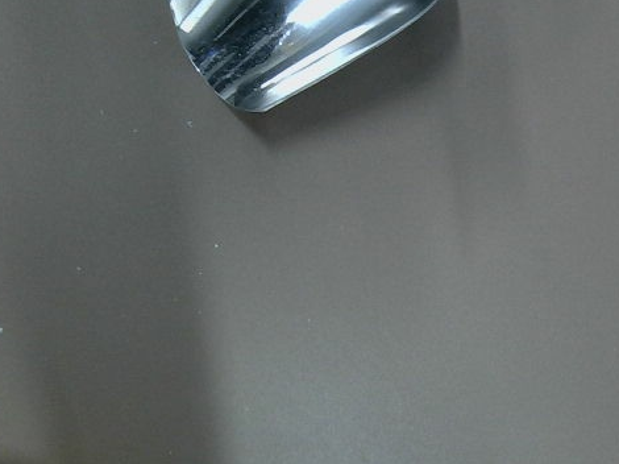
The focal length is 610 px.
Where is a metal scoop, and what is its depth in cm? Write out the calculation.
Position in the image: (277, 7)
Opposite edges: (174, 20), (414, 20)
Size in the image = 414 − 174 = 240 px
Physical size ≈ 11.3 cm
Depth = focal length × physical size / size in the image = 610 × 11.3 / 240 = 28.7 cm
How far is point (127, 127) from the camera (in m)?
0.306
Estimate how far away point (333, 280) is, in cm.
31.6
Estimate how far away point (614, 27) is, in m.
0.312
